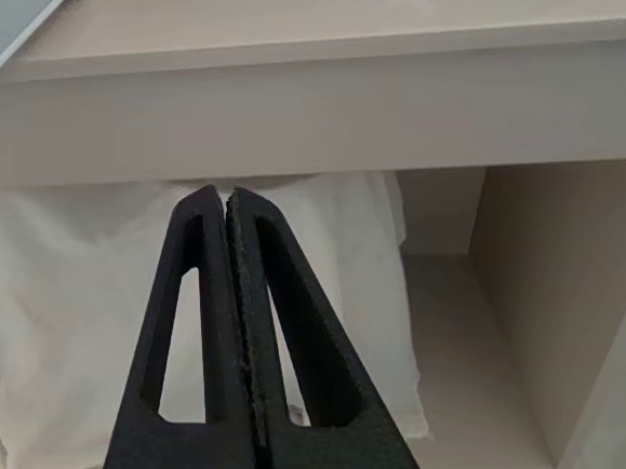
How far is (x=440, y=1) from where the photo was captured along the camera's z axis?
475 mm

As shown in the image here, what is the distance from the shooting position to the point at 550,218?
0.787 m

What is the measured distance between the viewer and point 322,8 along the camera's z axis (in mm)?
472

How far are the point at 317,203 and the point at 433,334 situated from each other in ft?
1.096

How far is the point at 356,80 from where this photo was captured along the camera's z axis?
0.458m

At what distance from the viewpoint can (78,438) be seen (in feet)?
2.401

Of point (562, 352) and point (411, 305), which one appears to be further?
point (411, 305)

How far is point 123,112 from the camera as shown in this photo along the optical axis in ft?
1.480

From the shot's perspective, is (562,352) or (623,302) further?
(562,352)

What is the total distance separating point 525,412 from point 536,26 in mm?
510

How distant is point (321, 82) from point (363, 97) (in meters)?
0.030

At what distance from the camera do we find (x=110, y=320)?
691 millimetres

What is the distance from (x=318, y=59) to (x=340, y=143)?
0.066 meters

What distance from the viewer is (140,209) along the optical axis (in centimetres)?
63.8

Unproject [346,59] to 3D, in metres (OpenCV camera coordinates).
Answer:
(0.018, -0.107, 0.447)

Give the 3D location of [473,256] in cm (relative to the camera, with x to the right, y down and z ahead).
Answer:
(20.4, 2.9, 100.0)

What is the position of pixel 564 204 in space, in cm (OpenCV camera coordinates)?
(23.9, -2.9, 75.5)

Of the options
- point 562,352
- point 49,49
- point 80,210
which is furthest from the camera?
point 562,352

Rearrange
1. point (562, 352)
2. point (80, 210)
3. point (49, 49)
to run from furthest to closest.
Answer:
point (562, 352), point (80, 210), point (49, 49)

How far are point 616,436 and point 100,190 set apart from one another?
1.025 meters

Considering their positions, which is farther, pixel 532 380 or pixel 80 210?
pixel 532 380

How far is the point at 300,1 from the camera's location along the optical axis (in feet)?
1.572

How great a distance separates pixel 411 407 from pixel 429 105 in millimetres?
435
